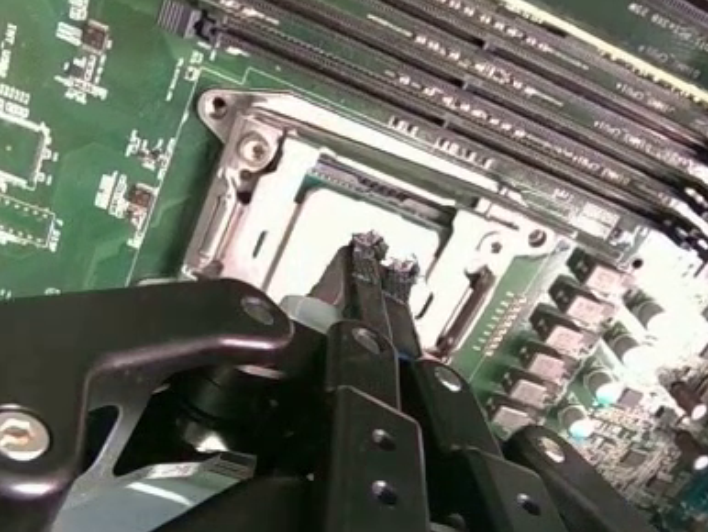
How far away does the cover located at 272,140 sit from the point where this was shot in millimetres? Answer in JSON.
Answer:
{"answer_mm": 182}
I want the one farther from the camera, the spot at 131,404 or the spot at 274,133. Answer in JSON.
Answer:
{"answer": "spot at 274,133"}
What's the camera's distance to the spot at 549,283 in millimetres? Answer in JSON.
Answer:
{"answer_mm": 216}
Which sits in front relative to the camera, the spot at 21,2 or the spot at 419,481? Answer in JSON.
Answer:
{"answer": "spot at 419,481"}
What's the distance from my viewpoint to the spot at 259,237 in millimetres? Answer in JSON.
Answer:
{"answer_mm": 192}
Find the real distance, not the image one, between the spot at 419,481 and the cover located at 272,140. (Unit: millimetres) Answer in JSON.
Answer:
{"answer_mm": 113}
